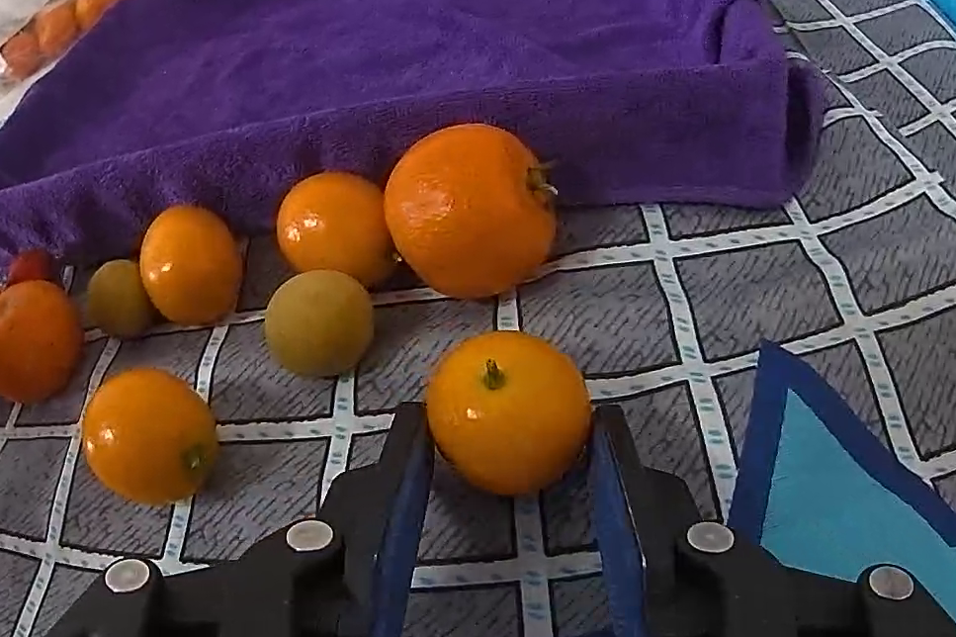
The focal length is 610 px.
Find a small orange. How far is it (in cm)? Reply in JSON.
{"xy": [506, 399], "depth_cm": 10.3}
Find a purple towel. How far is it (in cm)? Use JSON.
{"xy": [599, 24], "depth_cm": 23.6}
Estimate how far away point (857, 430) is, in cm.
11.5
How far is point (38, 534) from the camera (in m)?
0.117
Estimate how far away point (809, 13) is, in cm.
23.6
